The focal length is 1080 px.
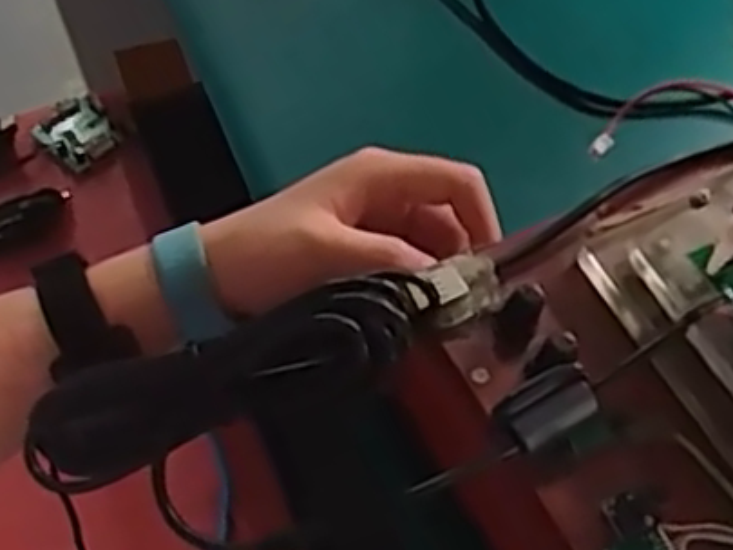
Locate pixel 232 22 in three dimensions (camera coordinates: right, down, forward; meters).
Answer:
(-0.083, -0.156, 0.666)

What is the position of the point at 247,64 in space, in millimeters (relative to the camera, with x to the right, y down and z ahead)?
(-76, -134, 687)

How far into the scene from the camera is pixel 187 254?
1.415ft

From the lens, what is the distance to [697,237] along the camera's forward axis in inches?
15.04

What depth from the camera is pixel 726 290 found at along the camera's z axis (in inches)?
14.55

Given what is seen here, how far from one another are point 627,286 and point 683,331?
38mm

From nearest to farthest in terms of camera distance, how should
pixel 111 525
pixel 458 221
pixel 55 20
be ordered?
1. pixel 458 221
2. pixel 111 525
3. pixel 55 20

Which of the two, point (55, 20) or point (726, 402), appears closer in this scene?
point (726, 402)

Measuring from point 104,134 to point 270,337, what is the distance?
0.468m

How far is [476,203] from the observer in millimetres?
436

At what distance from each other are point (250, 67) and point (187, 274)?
29.3 cm

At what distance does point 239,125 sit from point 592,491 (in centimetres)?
42.9

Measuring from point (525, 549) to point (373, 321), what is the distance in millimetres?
91

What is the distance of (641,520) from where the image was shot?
13.37 inches

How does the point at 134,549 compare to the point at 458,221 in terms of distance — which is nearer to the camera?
the point at 458,221

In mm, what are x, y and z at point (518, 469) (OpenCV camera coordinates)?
(49, 63, 349)

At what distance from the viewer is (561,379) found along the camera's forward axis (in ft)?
1.151

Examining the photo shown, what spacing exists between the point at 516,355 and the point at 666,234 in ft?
0.220

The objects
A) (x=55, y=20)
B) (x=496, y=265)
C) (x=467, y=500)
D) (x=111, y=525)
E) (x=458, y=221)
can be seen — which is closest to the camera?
(x=467, y=500)

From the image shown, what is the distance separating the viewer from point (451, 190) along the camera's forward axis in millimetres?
431

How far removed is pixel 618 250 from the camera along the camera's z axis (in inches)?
15.54

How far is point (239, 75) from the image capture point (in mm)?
691
